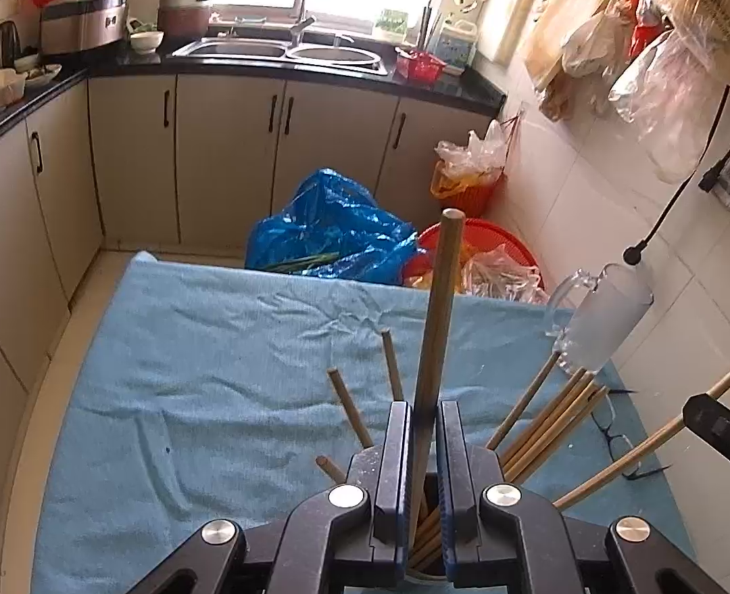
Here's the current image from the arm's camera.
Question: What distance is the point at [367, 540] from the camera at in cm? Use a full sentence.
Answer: From the viewpoint of this photo, the point at [367, 540] is 7.0 centimetres away.

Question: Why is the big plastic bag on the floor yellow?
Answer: It isn't yellow; it's blue.

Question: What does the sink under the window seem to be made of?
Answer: It seems to be made of stainless steel or a similar shiny metal.

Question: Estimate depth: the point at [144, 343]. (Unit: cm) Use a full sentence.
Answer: The distance from the camera to the point at [144, 343] comes out to 42.0 centimetres.

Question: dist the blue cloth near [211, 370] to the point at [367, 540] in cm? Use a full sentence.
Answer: The blue cloth near [211, 370] and the point at [367, 540] sit about 38.5 centimetres from each other.

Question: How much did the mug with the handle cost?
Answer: Can't tell from the photo.

